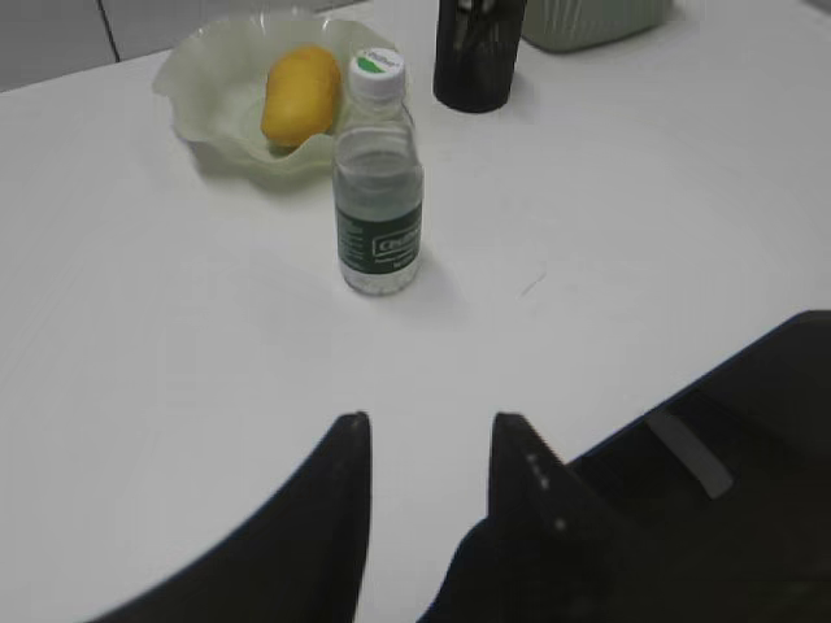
the bottle near column 379, row 174 relative to gripper:
26 mm to the left / 2 mm up / 284 mm forward
